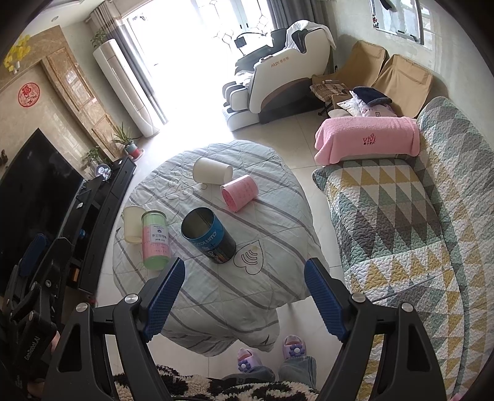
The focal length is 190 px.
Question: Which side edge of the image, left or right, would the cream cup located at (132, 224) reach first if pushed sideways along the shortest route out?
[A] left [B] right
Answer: A

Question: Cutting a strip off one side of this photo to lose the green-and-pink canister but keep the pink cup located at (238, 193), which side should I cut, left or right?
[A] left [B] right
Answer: A

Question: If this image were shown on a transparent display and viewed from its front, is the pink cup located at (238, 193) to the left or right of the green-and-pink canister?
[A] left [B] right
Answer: B

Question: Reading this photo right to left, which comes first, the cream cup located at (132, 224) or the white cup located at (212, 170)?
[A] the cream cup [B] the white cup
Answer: B

